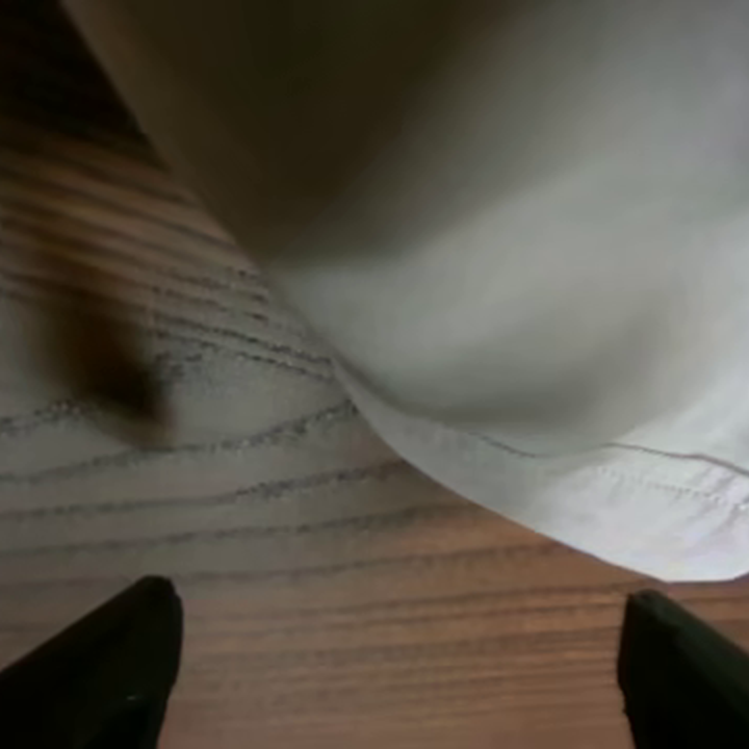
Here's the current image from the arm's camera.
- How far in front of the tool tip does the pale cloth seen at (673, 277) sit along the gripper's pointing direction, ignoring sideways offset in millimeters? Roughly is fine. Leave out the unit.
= 36
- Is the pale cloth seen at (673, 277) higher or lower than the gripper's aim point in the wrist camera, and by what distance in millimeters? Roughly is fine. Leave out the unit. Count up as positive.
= 38
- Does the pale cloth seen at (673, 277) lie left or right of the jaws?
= right
